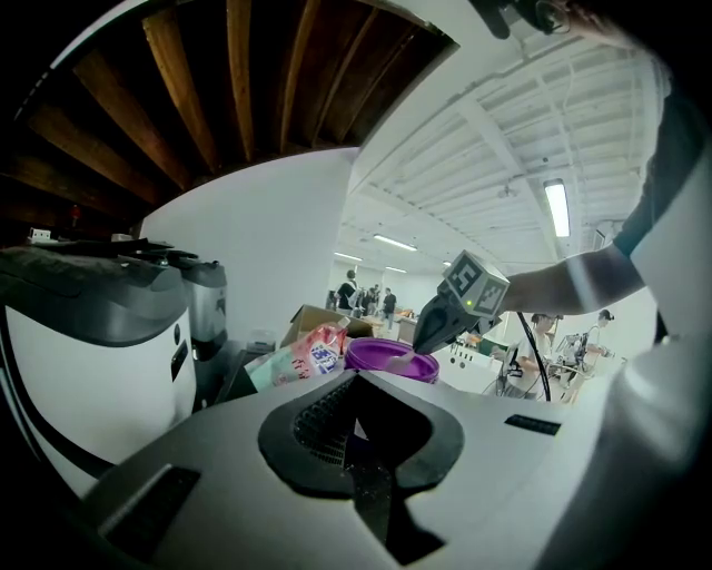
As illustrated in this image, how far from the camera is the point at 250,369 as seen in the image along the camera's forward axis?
29.0 cm

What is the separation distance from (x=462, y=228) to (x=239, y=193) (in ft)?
11.58

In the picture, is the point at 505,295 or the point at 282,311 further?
the point at 282,311

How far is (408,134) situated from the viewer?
1.03m

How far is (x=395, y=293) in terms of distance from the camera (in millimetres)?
5672

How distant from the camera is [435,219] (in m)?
2.76

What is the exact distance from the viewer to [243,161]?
3.300ft

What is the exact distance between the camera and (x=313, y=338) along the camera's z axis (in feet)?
1.22

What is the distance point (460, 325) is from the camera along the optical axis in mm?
246

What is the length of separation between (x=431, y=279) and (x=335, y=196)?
491.2 centimetres

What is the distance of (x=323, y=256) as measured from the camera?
1.49 metres

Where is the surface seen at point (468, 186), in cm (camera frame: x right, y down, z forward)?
(143.6, -127.2, 168.8)

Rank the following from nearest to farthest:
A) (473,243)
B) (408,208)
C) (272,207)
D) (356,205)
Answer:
(272,207) → (408,208) → (356,205) → (473,243)

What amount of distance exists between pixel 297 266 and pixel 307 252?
0.15m

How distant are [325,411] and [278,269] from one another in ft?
4.60

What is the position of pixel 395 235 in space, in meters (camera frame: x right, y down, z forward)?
(0.992, -1.266, 3.918)

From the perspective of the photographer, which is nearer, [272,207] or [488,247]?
[272,207]

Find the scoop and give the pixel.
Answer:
(401, 362)
